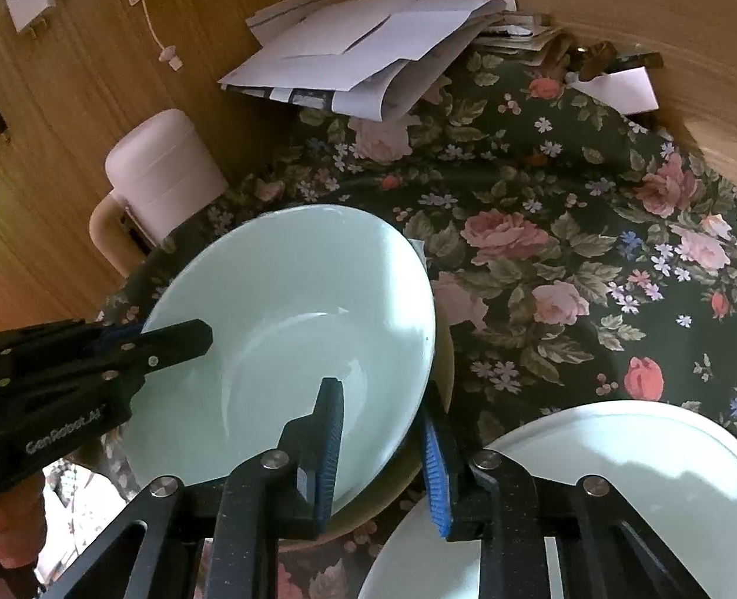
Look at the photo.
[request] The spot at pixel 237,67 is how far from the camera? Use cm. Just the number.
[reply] 28.9
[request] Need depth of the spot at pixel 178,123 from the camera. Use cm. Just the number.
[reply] 22.1
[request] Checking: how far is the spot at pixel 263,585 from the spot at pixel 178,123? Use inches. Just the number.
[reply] 11.0
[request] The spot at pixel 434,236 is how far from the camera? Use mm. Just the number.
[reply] 253
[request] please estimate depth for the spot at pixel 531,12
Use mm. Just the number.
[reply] 227
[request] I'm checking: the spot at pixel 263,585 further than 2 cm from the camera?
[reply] yes
